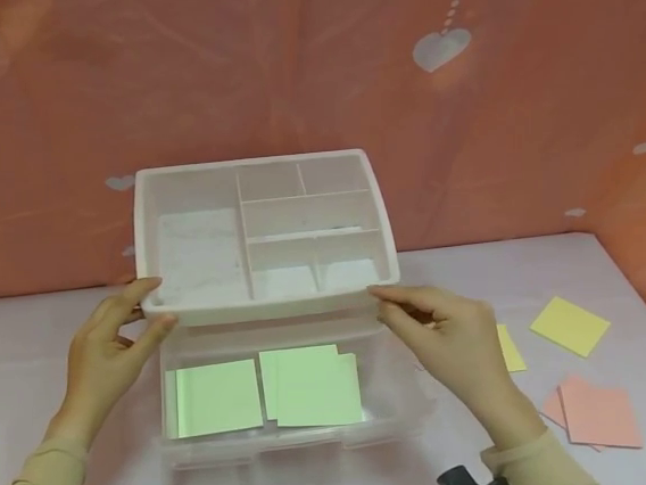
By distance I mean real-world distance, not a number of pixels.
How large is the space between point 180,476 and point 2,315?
0.384 meters

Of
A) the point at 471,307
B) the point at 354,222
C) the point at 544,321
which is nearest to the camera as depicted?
the point at 471,307

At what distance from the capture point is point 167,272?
1.713 ft

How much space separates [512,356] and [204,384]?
0.398m

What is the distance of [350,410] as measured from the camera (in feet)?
1.582

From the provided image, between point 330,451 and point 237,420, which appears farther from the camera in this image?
point 330,451

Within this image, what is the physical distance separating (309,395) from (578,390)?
1.183ft

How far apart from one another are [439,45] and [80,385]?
47.4 cm

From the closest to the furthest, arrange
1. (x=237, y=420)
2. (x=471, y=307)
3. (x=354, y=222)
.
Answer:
(x=471, y=307) → (x=237, y=420) → (x=354, y=222)

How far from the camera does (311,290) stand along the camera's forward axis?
0.510 meters

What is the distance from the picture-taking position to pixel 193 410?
0.473 metres

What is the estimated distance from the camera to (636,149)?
26.91 inches

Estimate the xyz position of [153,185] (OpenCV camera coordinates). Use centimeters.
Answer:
(-17.0, -6.4, 53.5)

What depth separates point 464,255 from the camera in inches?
32.47

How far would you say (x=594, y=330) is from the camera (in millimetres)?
721

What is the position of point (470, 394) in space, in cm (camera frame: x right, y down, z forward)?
(10.7, 12.5, 39.5)

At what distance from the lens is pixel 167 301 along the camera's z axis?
1.630 ft

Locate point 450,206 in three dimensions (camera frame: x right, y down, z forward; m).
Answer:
(0.168, -0.052, 0.743)

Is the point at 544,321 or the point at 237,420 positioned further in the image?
the point at 544,321

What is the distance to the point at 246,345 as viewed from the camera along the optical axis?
1.686 ft

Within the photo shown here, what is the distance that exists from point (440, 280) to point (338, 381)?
331 mm

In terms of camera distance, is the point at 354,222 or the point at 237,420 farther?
the point at 354,222

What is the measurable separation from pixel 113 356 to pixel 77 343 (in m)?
0.037
